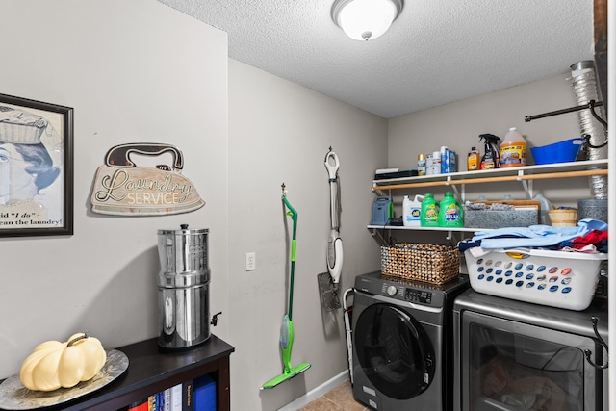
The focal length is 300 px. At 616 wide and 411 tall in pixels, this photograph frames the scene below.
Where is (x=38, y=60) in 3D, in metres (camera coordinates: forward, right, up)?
(1.13, -1.01, 0.54)

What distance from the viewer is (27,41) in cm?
112

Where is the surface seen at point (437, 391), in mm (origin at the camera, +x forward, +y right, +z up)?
(1881, 800, -1147)

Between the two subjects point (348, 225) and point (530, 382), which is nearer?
point (530, 382)

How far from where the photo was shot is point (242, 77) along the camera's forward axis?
6.59ft

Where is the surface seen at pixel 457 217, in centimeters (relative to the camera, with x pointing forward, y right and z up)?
(236, 116, -9)

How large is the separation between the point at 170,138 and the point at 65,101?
40cm

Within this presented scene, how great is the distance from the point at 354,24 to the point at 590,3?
1.10 metres

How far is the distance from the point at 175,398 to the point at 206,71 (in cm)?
149

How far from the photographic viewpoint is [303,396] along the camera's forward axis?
2.33 metres

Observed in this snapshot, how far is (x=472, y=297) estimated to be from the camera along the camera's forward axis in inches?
73.0

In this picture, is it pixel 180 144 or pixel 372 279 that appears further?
pixel 372 279

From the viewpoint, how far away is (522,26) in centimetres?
159

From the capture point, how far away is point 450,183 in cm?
250

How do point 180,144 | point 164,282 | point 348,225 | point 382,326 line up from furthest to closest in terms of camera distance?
1. point 348,225
2. point 382,326
3. point 180,144
4. point 164,282

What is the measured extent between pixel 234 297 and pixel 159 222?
0.78m

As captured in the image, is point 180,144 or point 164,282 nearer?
point 164,282

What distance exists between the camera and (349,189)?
9.00 ft

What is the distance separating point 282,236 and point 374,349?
1082mm

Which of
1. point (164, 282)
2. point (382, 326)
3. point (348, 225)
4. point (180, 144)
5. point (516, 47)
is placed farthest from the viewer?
point (348, 225)

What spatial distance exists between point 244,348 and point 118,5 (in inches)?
77.6

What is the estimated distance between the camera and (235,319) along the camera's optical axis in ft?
6.43

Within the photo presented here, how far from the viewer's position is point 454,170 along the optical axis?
2.59 meters
